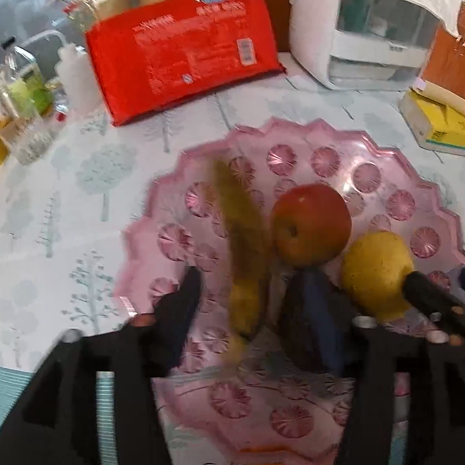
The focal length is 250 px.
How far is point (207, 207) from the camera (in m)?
0.210
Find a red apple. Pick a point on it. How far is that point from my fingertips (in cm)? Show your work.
Where the fingertips would meet: pixel (249, 275), depth ≈ 13.1 cm
Red apple: pixel (312, 225), depth ≈ 17.7 cm
Forward = object depth - fingertip depth = 17.7 - 13.1 = 4.6 cm
Right of the fingertips ≈ 4.4 cm
Down from the fingertips ≈ -2.4 cm
Total distance = √(forward² + right² + down²) = √(4.6² + 4.4² + (-2.4)²) = 6.8 cm
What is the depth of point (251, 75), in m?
0.359
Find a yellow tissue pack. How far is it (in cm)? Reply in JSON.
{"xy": [445, 128], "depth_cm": 27.9}
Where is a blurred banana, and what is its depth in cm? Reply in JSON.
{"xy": [244, 251], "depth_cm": 18.4}
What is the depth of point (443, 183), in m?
0.282
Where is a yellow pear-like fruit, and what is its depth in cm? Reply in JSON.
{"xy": [375, 272], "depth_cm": 14.1}
